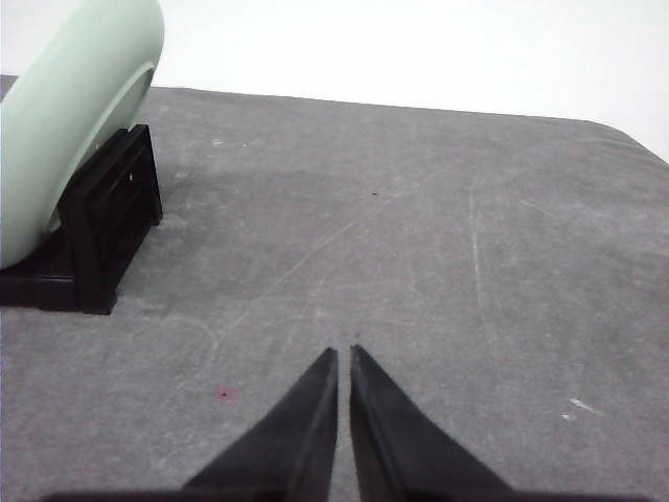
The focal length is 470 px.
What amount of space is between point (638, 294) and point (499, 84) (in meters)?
0.418

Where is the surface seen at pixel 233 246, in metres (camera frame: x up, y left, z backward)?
(0.003, 0.085, -0.364)

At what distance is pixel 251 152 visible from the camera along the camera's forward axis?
0.515m

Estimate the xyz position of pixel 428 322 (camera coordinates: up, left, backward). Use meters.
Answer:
(-0.048, -0.055, -0.310)

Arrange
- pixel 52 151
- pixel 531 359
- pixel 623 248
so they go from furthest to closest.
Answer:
pixel 623 248
pixel 531 359
pixel 52 151

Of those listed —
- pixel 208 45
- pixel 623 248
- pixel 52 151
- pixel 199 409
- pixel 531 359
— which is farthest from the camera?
pixel 208 45

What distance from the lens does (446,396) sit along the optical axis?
261 millimetres

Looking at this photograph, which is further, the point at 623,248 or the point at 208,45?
the point at 208,45

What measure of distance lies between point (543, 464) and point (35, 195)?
27.5cm

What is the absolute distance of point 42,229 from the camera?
247 millimetres

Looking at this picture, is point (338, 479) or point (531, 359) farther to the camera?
point (531, 359)

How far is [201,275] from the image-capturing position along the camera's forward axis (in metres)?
0.331

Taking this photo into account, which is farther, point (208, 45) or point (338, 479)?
point (208, 45)

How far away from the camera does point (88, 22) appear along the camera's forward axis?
21.3 cm

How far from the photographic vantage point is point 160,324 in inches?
11.33

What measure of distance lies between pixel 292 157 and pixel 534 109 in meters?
0.394

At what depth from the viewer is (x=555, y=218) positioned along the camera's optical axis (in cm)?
44.7

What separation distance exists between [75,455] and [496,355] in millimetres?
229

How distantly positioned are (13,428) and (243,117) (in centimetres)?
45.7

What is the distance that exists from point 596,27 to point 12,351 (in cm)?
73.0

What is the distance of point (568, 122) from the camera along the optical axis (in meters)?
0.709

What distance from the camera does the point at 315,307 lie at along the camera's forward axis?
1.027ft

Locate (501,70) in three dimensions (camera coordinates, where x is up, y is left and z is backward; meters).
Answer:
(0.251, -0.221, -0.666)
